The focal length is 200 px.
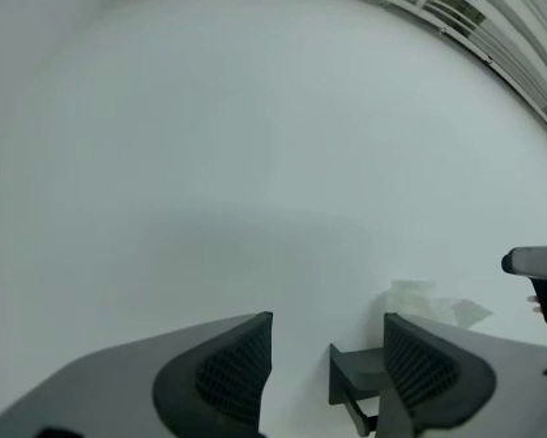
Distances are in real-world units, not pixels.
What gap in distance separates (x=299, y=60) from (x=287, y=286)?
1.559 feet

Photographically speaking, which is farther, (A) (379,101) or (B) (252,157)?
(A) (379,101)

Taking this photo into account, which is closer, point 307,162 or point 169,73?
point 307,162

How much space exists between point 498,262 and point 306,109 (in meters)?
0.568

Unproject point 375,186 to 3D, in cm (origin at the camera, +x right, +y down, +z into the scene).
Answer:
(17.1, -5.8, 30.3)

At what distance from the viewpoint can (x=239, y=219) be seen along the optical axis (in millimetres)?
278

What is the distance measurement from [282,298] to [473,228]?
1.415 ft

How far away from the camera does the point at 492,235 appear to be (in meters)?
0.287

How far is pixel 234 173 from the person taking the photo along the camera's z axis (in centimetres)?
29.7

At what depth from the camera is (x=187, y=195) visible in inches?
11.22

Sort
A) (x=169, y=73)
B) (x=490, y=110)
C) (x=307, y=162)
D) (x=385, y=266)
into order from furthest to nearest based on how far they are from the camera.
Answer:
(x=490, y=110) > (x=169, y=73) > (x=307, y=162) > (x=385, y=266)

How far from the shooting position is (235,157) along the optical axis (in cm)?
30.4

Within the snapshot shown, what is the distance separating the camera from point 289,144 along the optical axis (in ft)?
1.037

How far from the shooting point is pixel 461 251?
275 mm

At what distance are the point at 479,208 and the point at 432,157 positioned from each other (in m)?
0.182

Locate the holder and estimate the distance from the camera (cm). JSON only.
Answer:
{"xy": [360, 374], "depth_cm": 15.0}

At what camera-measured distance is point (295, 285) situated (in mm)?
256

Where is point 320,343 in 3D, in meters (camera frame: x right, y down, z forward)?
(0.056, 0.169, 0.235)
